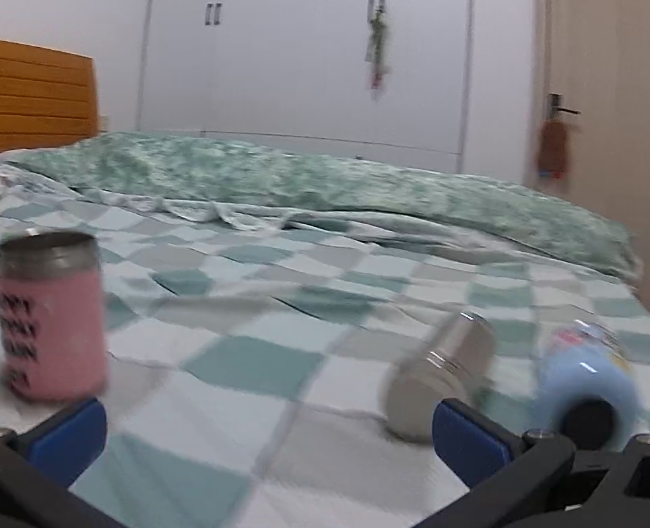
Which is at a greater distance from the camera, the steel cup @ (443, 376) or pixel (393, 493)?
Answer: steel cup @ (443, 376)
What's the depth of the pink cup @ (51, 313) in this frame, in meters? Number only.
Answer: 0.29
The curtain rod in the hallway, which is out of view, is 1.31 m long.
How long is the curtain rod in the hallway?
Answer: The curtain rod in the hallway is 1.31 m long.
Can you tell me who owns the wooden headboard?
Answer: I can't tell who owns the wooden headboard from what I see.
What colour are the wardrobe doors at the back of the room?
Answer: The wardrobe doors are white.
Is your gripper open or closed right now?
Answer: My gripper is open, with its two fingers well apart.
